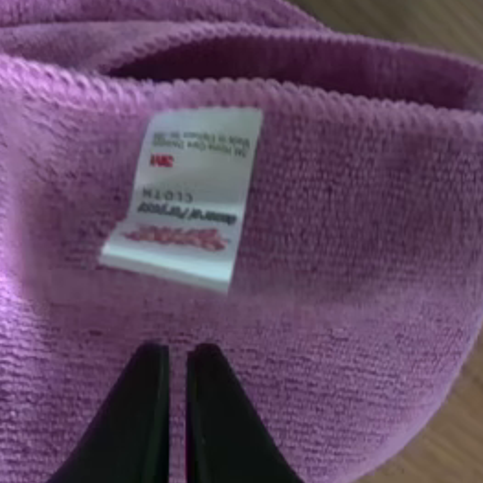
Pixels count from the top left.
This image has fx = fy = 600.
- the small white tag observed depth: 103 mm
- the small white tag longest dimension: 30 mm
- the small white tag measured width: 19 mm
